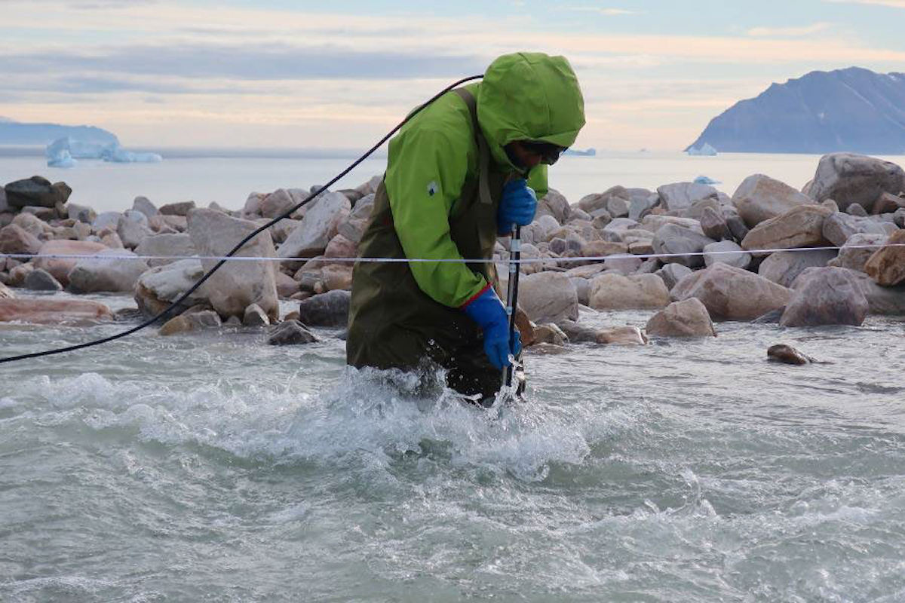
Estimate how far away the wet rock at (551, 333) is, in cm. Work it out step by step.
Edge pixels: (534, 334), (567, 337)
Physical span ≈ 21.5 cm
Span in pixels = sqrt((567 - 534)^2 + (337 - 334)^2) = 33 px
Focal length ≈ 1180 px
Depth = focal length * physical span / span in pixels = 1180 * 21.5 / 33 = 768.8 cm
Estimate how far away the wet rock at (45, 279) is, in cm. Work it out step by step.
Edge pixels: (23, 285), (62, 286)
Physical span ≈ 36.6 cm
Span in pixels = sqrt((62 - 23)^2 + (286 - 285)^2) = 39 px
Depth = focal length * physical span / span in pixels = 1180 * 36.6 / 39 = 1107.4 cm
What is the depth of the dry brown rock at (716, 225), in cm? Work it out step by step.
Edge pixels: (714, 207), (714, 240)
Physical span ≈ 31.1 cm
Span in pixels = 240 - 207 = 33 px
Depth = focal length * physical span / span in pixels = 1180 * 31.1 / 33 = 1112.1 cm
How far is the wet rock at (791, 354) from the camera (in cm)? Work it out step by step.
Edge pixels: (766, 353), (816, 361)
Physical span ≈ 29.6 cm
Span in pixels = sqrt((816 - 766)^2 + (361 - 353)^2) = 51 px
Depth = focal length * physical span / span in pixels = 1180 * 29.6 / 51 = 684.9 cm
